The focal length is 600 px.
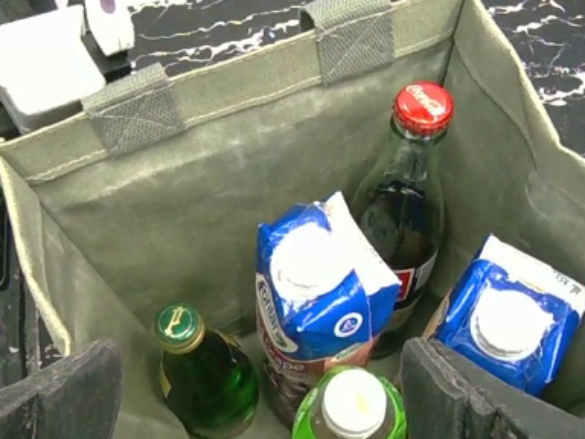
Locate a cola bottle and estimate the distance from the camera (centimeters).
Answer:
(409, 200), 33.3 centimeters

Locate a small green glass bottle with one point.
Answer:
(200, 375)

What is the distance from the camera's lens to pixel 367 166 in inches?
15.02

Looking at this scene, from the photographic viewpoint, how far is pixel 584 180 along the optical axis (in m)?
0.253

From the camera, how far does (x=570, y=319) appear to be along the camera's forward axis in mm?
276

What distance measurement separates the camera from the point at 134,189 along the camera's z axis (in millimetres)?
308

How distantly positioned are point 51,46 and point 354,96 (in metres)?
0.149

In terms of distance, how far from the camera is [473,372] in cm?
11.0

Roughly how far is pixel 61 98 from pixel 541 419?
0.787ft

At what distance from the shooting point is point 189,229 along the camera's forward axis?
358 millimetres

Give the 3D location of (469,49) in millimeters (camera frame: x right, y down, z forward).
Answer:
(87, -83, 303)

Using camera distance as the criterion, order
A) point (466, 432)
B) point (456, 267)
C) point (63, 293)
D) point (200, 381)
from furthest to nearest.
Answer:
point (456, 267) → point (200, 381) → point (63, 293) → point (466, 432)

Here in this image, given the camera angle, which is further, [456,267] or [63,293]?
[456,267]

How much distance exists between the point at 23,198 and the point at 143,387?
0.150 meters

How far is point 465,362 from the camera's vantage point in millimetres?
117

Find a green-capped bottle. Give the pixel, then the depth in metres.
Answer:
(351, 436), 0.274 metres

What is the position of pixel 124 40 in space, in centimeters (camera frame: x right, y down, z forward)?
(-7.9, -8.3, 29.0)

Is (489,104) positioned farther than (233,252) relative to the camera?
No

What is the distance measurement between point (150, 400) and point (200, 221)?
0.367 ft

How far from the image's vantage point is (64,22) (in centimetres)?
28.0
